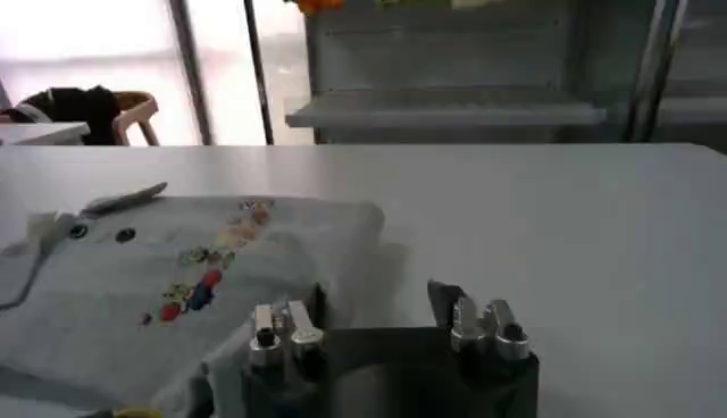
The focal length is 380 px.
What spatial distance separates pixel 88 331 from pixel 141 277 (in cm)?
4.0

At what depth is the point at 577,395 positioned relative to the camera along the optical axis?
0.585 feet

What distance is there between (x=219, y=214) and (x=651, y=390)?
29.5cm

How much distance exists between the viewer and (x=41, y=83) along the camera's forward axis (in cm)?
200.2

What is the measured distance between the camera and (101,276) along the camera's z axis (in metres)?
0.240

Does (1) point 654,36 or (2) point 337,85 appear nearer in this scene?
(1) point 654,36

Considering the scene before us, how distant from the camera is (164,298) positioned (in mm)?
228

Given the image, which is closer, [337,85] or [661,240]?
[661,240]

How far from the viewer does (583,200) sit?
0.368 m

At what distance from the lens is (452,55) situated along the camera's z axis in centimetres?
133.0

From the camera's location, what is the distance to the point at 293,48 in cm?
162.3

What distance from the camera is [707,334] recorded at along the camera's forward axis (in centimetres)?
20.8

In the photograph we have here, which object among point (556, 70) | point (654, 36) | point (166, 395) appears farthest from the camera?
point (556, 70)

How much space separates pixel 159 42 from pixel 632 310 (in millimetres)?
2120

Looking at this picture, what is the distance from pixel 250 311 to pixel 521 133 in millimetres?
1353

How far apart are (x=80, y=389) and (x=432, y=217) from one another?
0.278 m

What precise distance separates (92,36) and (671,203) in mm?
2374

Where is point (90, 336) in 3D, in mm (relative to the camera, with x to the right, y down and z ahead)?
(-157, 68, 211)

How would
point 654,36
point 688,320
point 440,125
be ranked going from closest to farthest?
point 688,320, point 654,36, point 440,125

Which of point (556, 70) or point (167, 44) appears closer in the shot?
point (556, 70)

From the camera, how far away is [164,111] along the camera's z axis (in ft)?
6.324

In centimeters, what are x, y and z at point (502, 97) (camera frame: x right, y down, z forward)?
(43.0, -38.0, 119.7)

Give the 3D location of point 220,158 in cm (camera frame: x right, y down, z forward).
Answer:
(-22.2, -8.7, 56.7)
